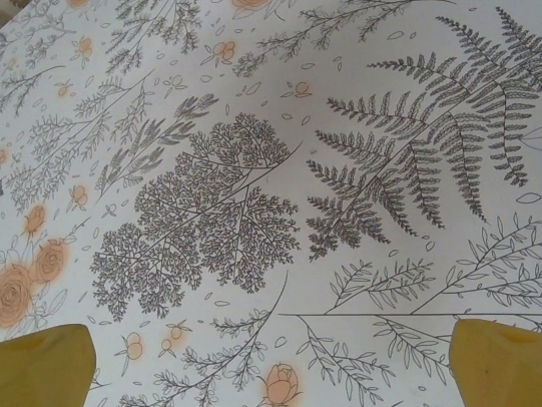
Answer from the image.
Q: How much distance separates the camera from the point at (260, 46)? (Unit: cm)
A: 24.9 cm
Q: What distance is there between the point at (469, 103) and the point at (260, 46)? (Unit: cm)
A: 13.0 cm
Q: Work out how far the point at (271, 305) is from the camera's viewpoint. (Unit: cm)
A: 20.6 cm
